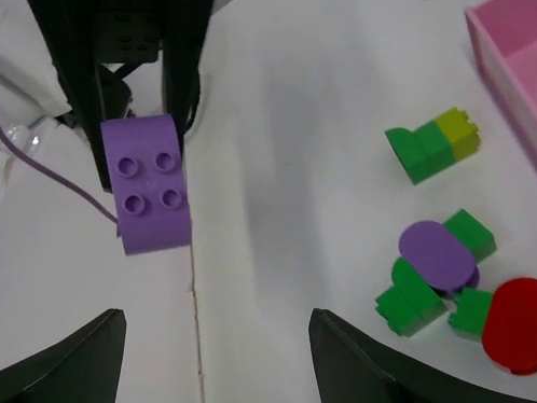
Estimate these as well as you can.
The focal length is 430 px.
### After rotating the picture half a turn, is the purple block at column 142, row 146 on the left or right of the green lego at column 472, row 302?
Right.

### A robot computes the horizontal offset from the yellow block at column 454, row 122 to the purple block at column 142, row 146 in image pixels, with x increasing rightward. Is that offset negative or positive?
Negative.

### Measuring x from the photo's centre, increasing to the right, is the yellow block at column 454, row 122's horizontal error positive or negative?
Positive.

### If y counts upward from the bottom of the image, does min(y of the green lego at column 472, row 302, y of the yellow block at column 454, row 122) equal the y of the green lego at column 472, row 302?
Yes.

